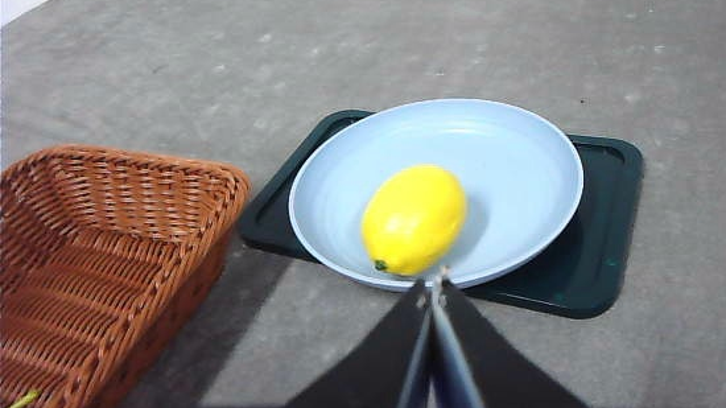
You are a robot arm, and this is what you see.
Q1. closer one? the lemon / the light-blue plate
A1. the lemon

Q2. Edge to edge, how wide is the lemon? Give it in meters.
A2. 0.073m

Q3. I want to know how far the light-blue plate at (518, 168) is from the lemon at (415, 214). Give it in meters.
A3. 0.113m

